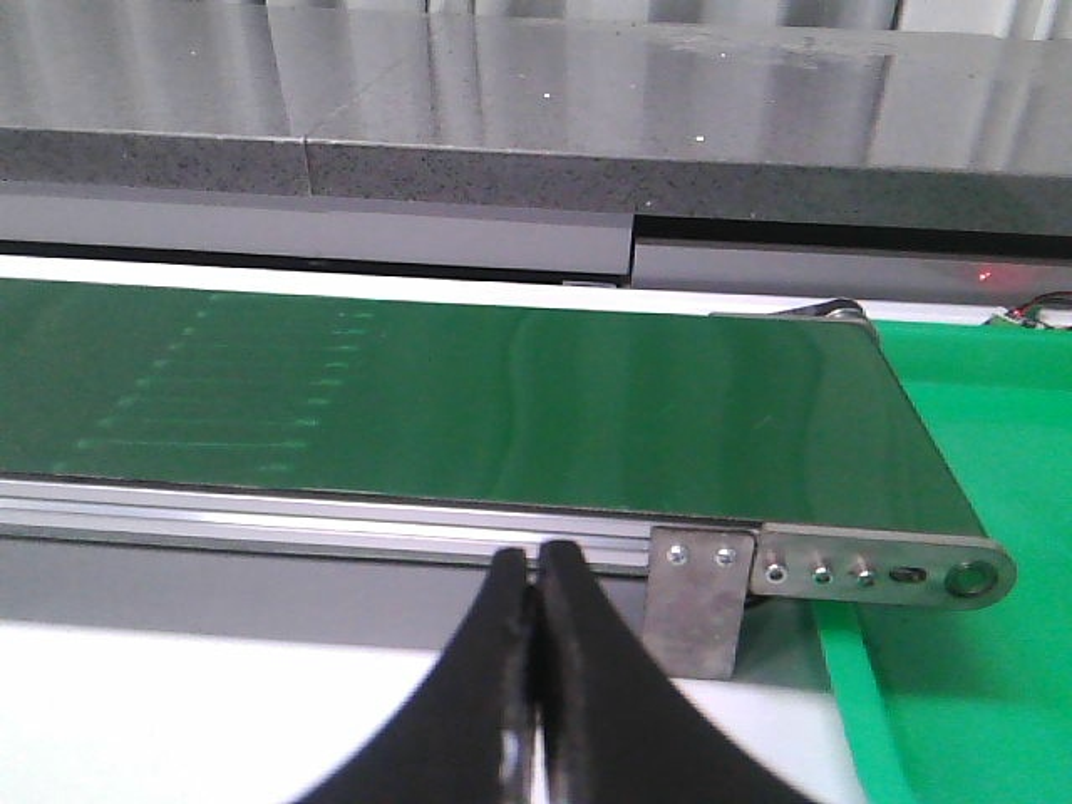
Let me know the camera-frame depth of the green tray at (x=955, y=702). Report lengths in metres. 0.294 m.
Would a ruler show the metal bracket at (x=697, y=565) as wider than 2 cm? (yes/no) Yes.
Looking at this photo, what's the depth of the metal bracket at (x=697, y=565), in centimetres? 27.6 cm.
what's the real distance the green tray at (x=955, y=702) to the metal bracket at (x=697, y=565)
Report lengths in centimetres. 10.9 cm.
